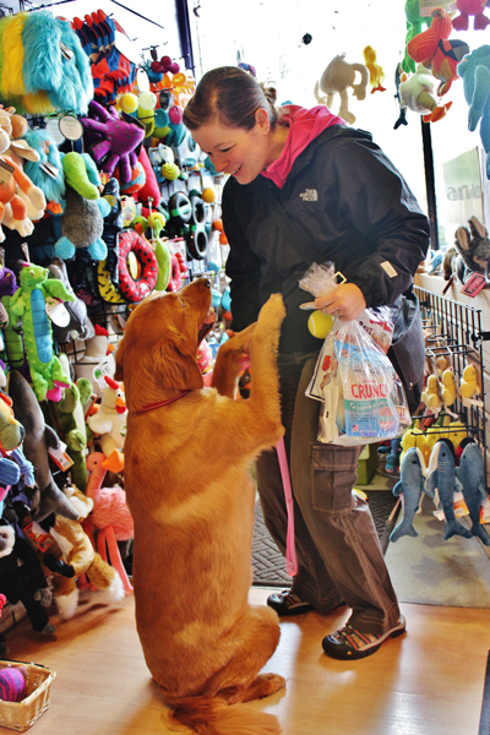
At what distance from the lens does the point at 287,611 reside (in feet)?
6.16

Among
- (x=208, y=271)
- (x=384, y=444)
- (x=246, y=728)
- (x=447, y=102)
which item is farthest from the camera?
(x=208, y=271)

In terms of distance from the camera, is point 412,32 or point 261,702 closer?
point 261,702

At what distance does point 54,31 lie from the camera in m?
1.86

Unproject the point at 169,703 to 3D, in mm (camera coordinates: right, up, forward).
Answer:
(-199, -890, 1493)

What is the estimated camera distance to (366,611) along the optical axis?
165 cm

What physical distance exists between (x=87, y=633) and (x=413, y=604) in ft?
3.66

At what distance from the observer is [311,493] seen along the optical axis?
1.58 metres

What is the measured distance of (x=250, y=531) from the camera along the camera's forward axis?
1.57 metres

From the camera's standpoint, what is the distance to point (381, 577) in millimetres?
1648

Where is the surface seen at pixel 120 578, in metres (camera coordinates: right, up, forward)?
(-0.48, -0.81, 2.16)

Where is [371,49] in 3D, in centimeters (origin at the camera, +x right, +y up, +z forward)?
(64, 161, 286)

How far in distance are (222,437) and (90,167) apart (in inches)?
48.6

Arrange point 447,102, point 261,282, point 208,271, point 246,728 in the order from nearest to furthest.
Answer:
1. point 246,728
2. point 261,282
3. point 447,102
4. point 208,271

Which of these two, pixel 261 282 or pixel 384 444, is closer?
pixel 261 282

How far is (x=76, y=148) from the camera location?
2.22m

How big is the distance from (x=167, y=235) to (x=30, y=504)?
1.87 meters

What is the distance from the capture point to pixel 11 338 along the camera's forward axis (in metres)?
1.85

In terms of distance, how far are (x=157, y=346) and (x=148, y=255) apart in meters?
1.16

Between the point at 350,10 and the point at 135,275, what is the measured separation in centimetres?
233

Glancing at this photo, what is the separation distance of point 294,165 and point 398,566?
59.9 inches

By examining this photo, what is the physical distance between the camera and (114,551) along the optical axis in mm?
2197
